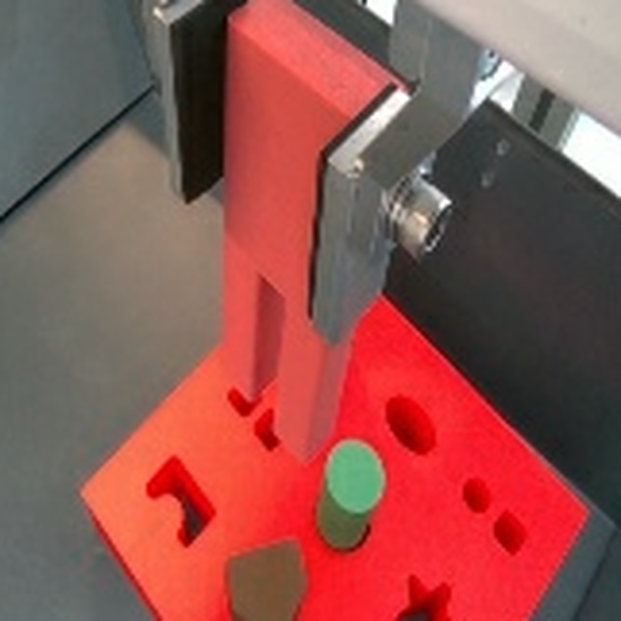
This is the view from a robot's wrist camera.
The z-distance from the camera to the spot at pixel (360, 395) is 41.5 centimetres.
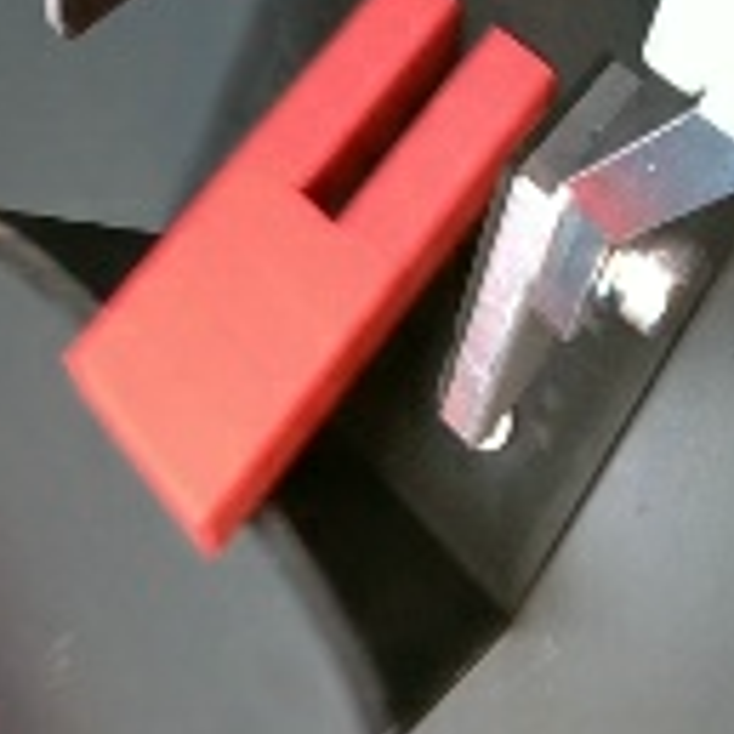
The z-distance from the camera to the spot at pixel (310, 702) is 23.7 centimetres.
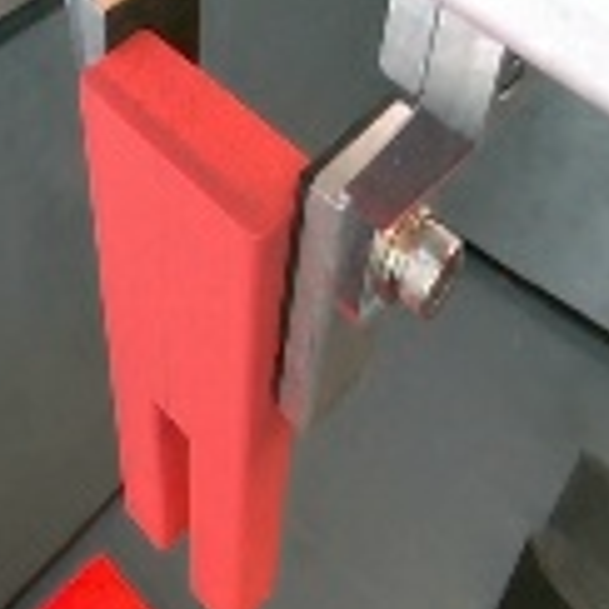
The z-distance from the camera to the spot at pixel (331, 526) is 48.7 centimetres.
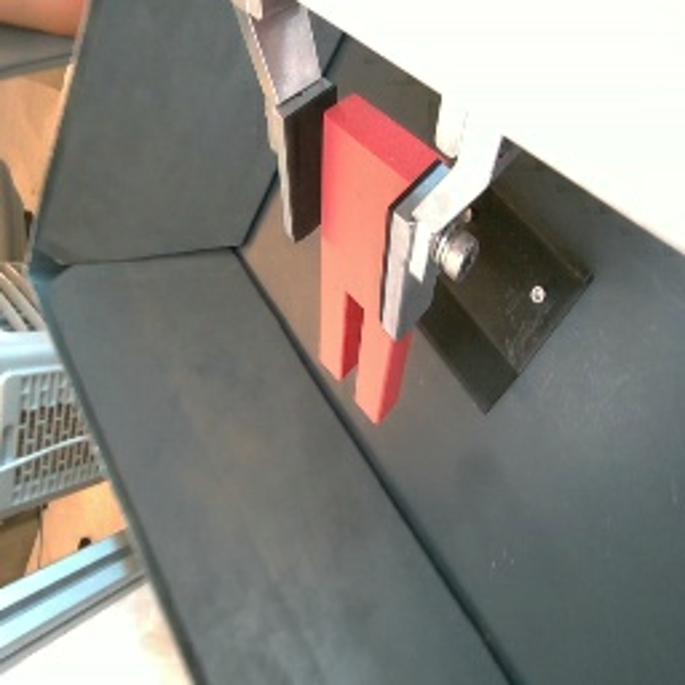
The z-distance from the camera to the spot at pixel (656, 624) is 30.2 centimetres.
